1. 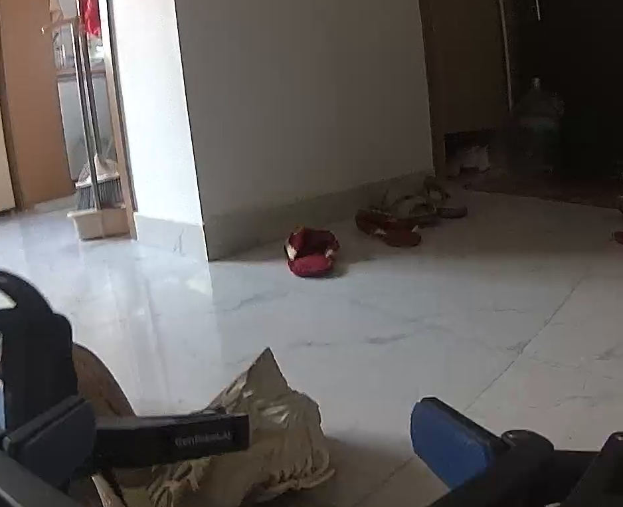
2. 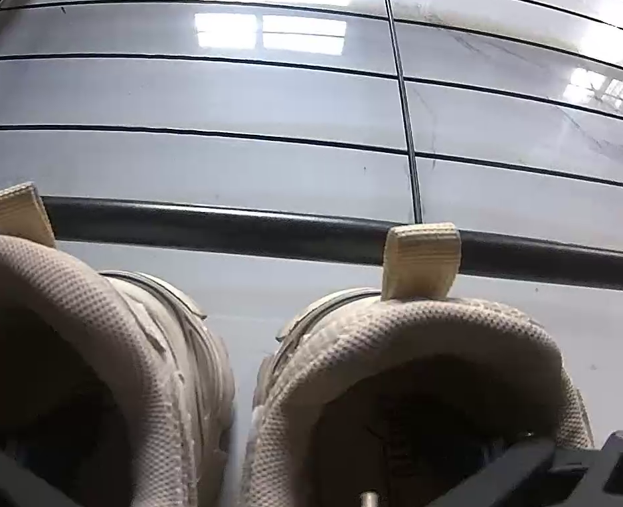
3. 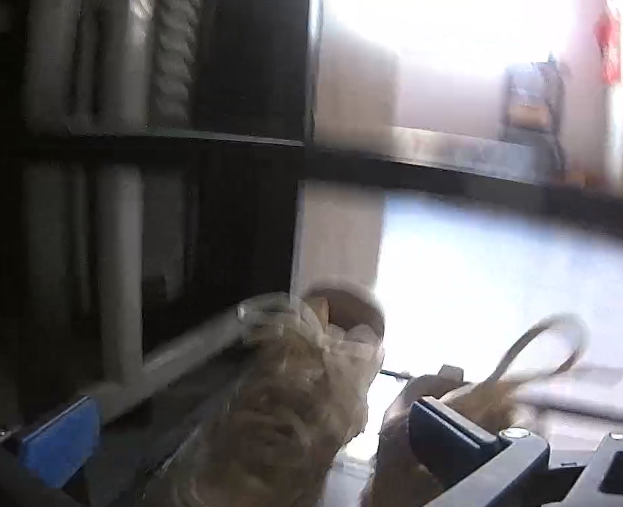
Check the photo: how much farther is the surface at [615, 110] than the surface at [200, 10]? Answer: About 1.81 m.
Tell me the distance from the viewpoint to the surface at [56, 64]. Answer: About 0.17 m.
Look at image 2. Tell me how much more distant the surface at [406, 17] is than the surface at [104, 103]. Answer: About 0.07 m.
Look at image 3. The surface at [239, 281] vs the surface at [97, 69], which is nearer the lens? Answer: The surface at [97, 69].
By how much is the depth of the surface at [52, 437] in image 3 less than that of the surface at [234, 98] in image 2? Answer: 0.20 m.
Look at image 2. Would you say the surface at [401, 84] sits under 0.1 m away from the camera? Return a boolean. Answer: False
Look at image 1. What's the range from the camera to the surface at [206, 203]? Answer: About 1.16 m.
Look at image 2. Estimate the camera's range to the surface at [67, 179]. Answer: About 0.26 m.
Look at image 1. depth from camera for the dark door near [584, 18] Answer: About 1.97 m.
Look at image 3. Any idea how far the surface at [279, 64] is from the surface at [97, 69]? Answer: About 0.18 m.
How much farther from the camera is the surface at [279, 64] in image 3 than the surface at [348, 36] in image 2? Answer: 0.09 m.
